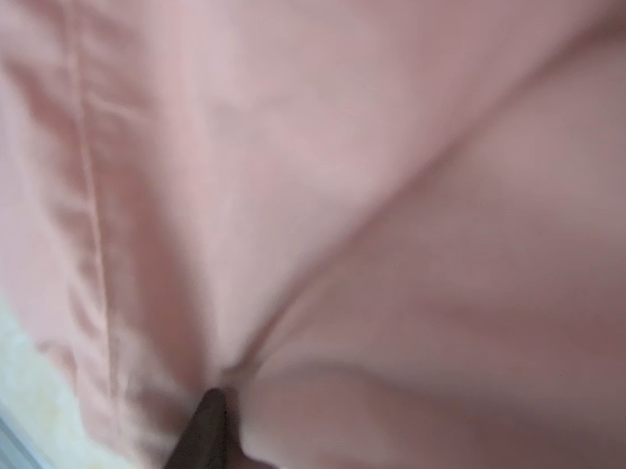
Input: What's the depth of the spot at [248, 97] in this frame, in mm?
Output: 74 mm
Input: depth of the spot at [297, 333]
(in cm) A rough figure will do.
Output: 9 cm
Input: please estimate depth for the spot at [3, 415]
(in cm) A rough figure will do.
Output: 22 cm
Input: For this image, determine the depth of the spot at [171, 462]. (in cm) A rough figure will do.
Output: 7 cm
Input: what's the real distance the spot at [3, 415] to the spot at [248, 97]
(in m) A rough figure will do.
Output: 0.26 m
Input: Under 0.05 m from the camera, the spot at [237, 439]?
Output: no
